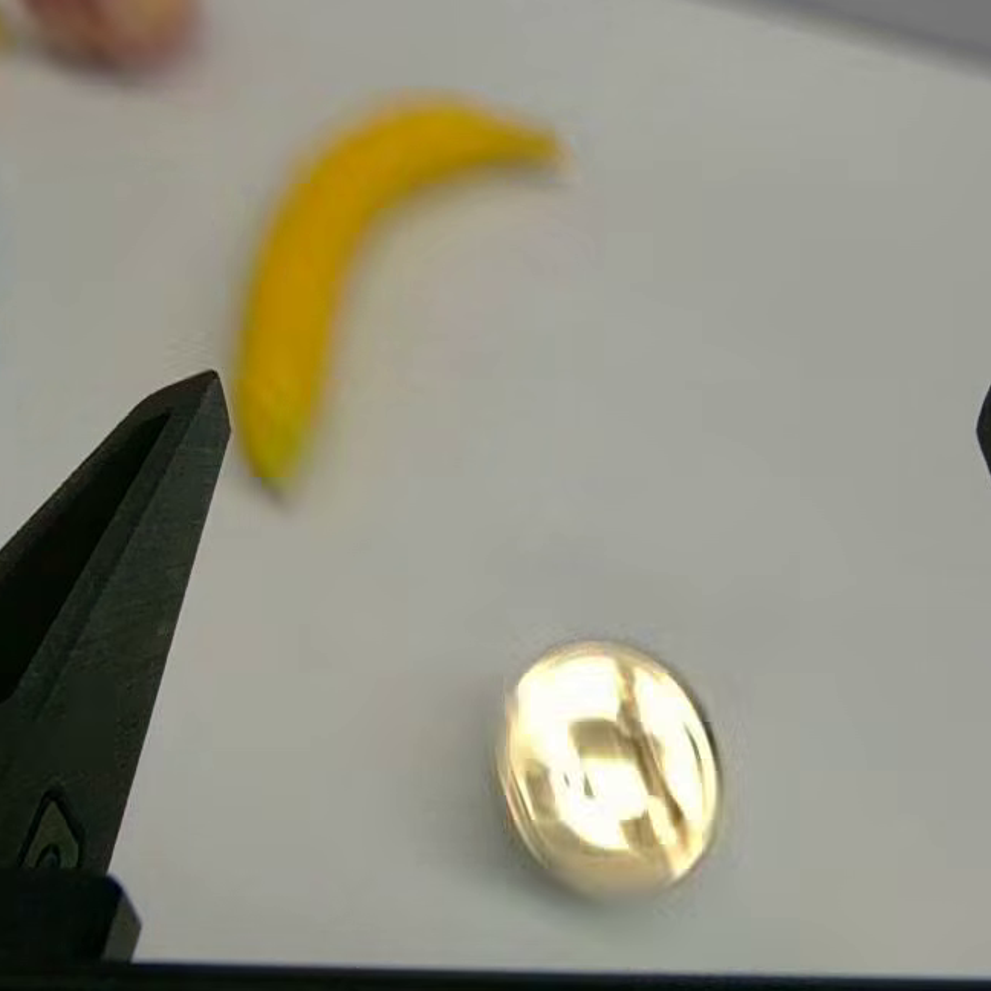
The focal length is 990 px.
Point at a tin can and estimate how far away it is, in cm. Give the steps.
Position in the image: (607, 770)
Edges: (602, 643), (613, 894)
Size in pixels = sqrt((613 - 602)^2 + (894 - 643)^2) = 251 px
Actual size: about 7.1 cm
Distance = focal length * actual size / size in pixels = 990 * 7.1 / 251 = 28.0 cm
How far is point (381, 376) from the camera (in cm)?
39.5
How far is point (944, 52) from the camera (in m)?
0.529
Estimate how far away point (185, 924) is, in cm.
28.7
